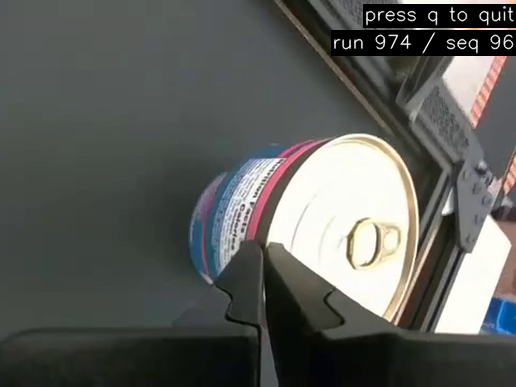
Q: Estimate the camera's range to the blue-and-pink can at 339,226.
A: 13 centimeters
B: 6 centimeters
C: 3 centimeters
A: A
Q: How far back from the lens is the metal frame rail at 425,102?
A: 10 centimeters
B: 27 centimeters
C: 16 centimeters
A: B
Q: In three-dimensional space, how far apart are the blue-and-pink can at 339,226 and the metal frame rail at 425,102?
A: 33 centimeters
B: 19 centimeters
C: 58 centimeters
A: B
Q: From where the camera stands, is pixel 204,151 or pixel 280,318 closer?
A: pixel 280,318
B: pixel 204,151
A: A
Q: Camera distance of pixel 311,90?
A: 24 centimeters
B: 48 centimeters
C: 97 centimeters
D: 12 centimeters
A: A
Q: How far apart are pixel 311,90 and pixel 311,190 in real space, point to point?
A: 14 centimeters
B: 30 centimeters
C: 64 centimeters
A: A
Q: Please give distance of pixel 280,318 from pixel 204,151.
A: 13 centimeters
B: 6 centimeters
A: A
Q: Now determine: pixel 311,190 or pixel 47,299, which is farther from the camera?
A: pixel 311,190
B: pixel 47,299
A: B
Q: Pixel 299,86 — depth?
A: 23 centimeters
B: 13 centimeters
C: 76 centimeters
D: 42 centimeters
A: A
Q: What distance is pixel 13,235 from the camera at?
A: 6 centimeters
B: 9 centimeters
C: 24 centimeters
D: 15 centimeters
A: D
